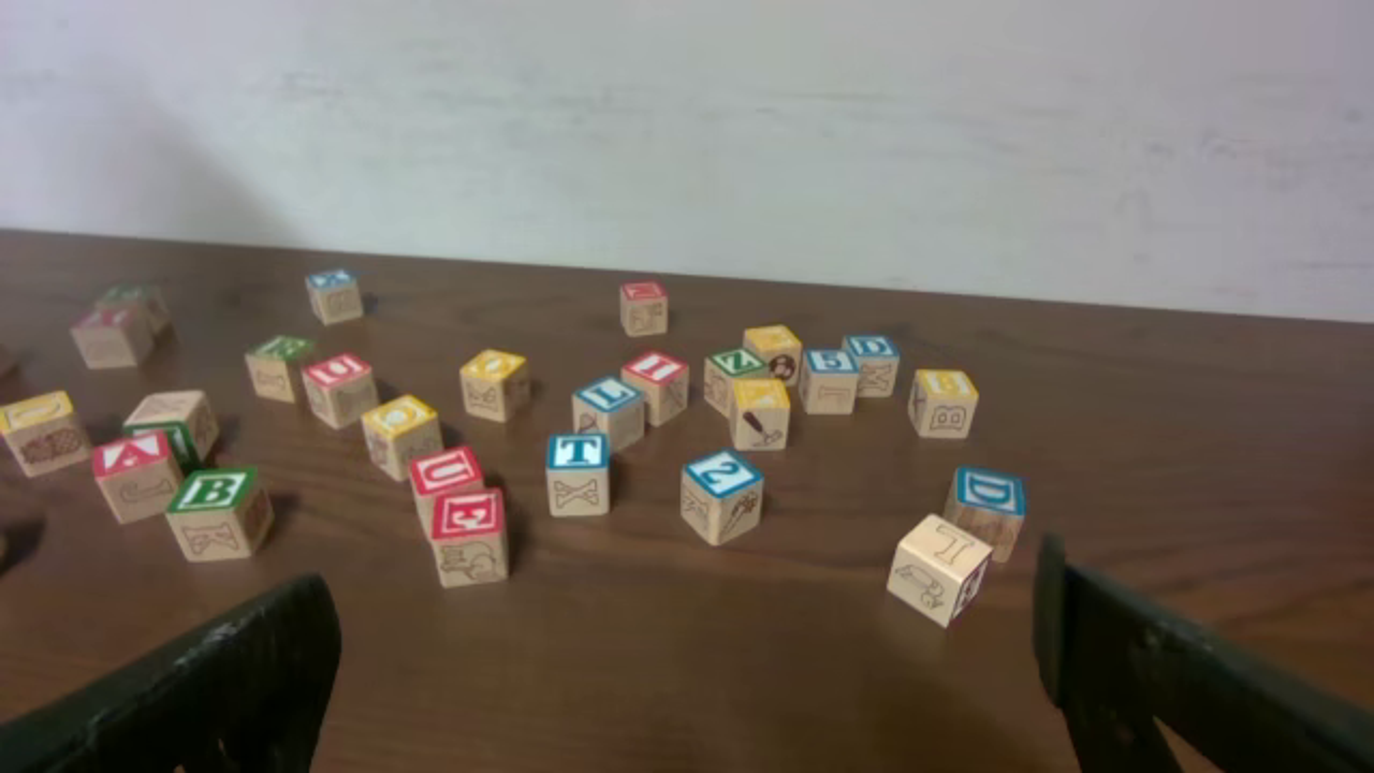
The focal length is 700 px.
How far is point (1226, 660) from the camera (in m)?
0.069
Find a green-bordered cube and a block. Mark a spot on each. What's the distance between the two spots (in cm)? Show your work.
Green-bordered cube: at (222, 505), depth ≈ 30.9 cm
Block: at (941, 555), depth ≈ 29.9 cm
Difference across the image ≈ 31.8 cm
Depth difference = 30.9 - 29.9 = 1.0 cm
Straight-line distance = sqrt(difference across the image^2 + depth difference^2) = sqrt(31.8^2 + 1.0^2) = 31.8 cm
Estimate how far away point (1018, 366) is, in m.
0.502
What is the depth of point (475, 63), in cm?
55.5
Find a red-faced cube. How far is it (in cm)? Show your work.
Position in the image: (655, 374)
Opposite edges: (645, 356), (679, 413)
Apparent span = sqrt((679 - 645)^2 + (413 - 356)^2) = 66 px
Real span ≈ 4.0 cm
Depth = focal length * real span / apparent span = 700 * 4.0 / 66 = 42.4 cm
